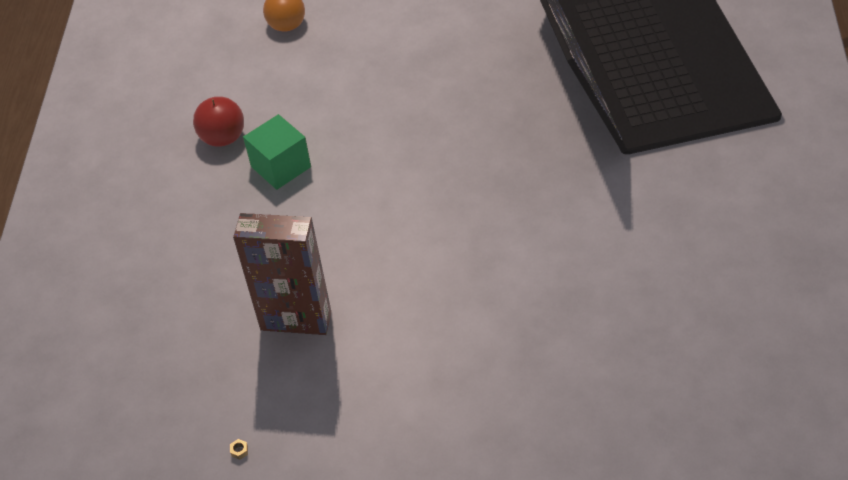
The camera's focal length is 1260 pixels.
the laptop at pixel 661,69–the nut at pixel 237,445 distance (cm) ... 81
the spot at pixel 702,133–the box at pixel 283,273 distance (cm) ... 63
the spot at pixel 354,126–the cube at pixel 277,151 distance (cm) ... 15
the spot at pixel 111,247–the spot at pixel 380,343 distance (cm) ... 40
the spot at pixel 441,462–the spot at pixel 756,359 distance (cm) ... 40
